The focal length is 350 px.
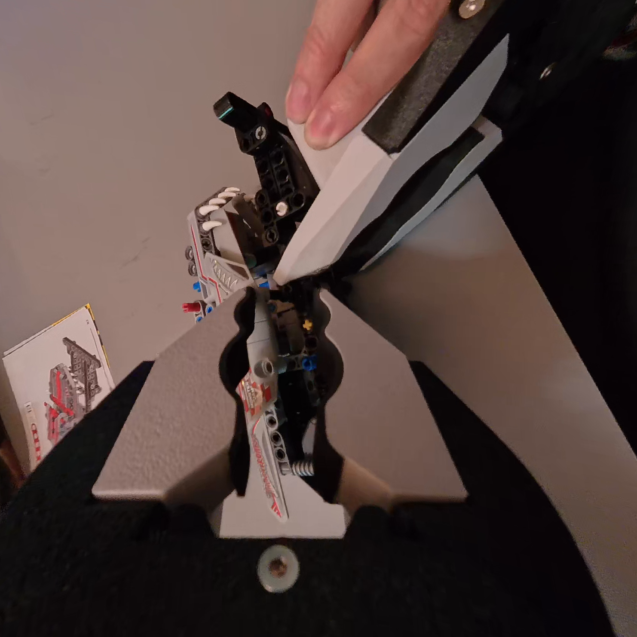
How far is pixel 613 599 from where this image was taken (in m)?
0.175

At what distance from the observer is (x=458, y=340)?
0.626ft

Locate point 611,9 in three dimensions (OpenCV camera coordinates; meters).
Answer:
(0.091, -0.097, 0.125)

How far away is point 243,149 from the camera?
5.86 inches

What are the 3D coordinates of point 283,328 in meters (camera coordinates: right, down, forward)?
(-0.017, 0.005, 0.154)

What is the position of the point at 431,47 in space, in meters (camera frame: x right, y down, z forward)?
(0.029, -0.072, 0.100)

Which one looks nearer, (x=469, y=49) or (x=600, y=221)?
(x=469, y=49)

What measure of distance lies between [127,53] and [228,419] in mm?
298

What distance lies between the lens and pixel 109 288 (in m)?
0.257

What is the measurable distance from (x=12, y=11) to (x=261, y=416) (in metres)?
0.403

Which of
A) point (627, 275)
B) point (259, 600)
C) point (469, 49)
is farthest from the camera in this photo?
point (627, 275)

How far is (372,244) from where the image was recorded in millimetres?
177

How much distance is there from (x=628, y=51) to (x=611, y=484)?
7.81 inches

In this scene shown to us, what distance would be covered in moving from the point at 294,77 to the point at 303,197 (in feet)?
0.135

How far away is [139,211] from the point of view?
9.70 inches

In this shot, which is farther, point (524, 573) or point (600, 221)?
point (600, 221)

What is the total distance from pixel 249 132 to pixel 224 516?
0.240 m

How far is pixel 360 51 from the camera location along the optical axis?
117mm

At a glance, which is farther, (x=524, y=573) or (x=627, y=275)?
(x=627, y=275)

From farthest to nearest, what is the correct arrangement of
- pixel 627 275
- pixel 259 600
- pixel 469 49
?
pixel 627 275 > pixel 469 49 > pixel 259 600

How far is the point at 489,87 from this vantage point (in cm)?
11.8

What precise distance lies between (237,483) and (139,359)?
216mm

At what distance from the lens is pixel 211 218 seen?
0.167m
